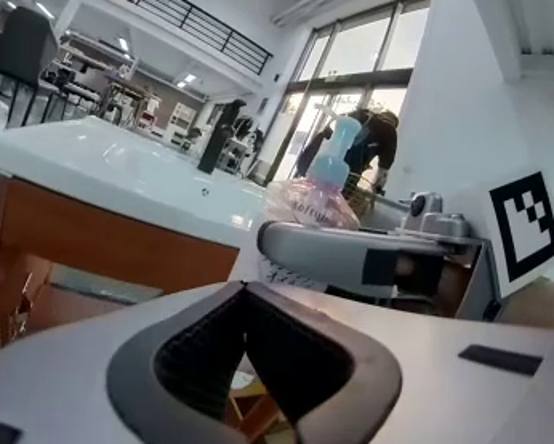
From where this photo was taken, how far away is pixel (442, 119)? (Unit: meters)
Approximately 2.200 m
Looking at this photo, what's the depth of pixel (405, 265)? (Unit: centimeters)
Approximately 13.5 cm
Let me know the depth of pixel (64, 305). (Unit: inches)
Approximately 14.7 in
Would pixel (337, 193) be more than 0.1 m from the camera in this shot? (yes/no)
Yes
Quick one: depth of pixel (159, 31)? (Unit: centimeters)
Approximately 391.5 cm
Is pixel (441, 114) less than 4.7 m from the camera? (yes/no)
Yes
